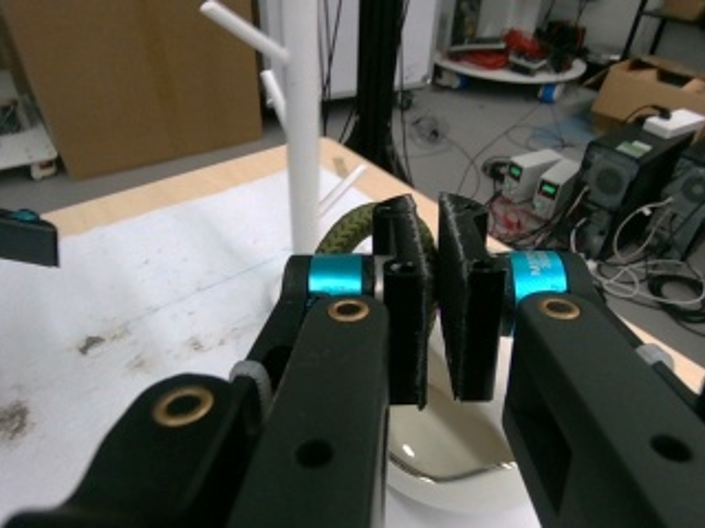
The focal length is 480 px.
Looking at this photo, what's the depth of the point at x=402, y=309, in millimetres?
84 millimetres or so.
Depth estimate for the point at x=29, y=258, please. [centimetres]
26.1 centimetres, roughly.
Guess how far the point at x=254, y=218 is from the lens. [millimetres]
Maybe 473 millimetres.
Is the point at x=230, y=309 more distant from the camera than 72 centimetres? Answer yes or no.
No.
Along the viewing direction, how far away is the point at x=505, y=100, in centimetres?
Around 257.3 centimetres.
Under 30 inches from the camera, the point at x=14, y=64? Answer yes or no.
No.
